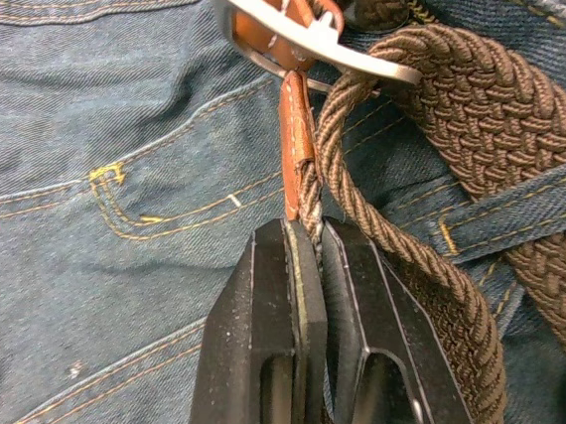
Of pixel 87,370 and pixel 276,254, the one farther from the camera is pixel 87,370.
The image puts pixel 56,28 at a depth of 7 inches.
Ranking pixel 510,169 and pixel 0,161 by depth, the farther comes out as pixel 0,161.
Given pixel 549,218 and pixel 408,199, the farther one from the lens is pixel 408,199.
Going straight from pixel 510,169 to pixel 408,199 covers 1 inch.
